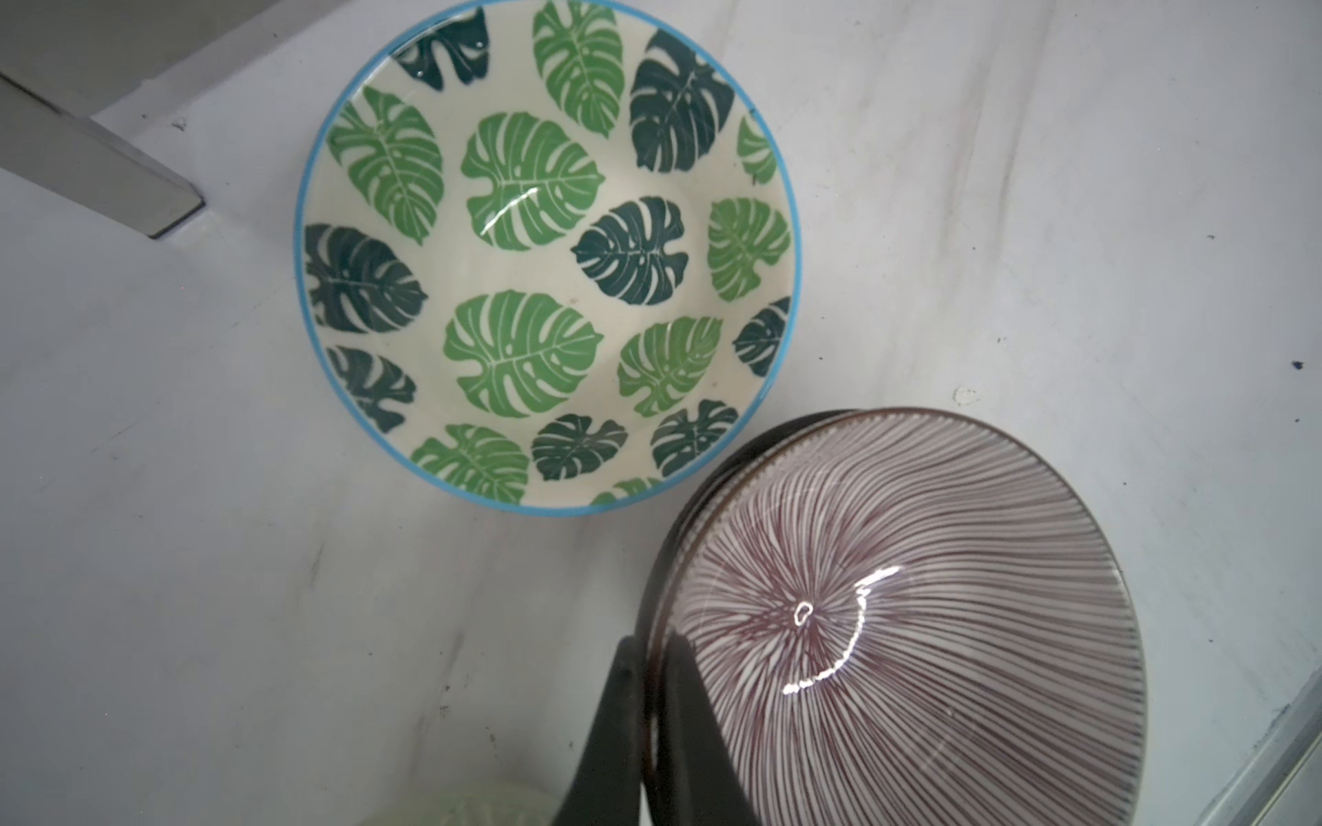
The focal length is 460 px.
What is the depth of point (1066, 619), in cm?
11.2
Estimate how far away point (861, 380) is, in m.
0.18
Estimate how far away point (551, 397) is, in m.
0.15
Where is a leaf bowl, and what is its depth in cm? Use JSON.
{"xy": [548, 259], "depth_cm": 15.9}
